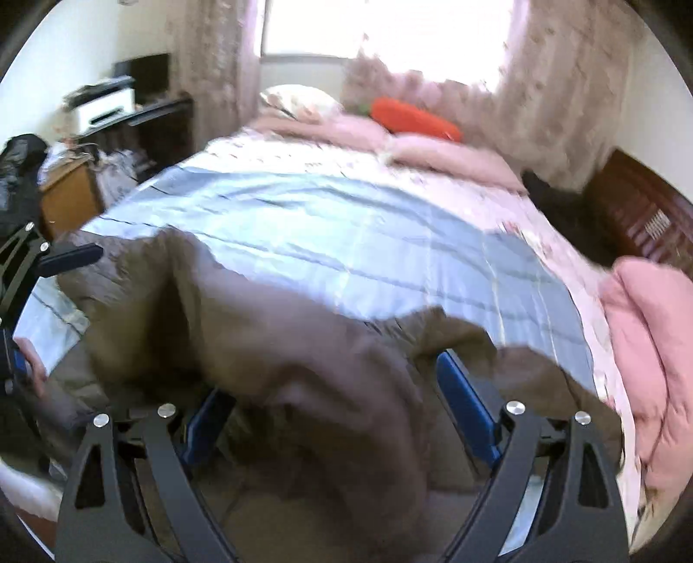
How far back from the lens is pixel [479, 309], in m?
0.433 m

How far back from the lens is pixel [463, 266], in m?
0.519 m

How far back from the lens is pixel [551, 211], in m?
0.794 m

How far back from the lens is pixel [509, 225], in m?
0.713 m

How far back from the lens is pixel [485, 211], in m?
0.752 m

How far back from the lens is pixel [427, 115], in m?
1.095 m

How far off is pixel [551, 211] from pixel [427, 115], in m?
0.751 m

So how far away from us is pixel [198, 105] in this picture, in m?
1.262 m

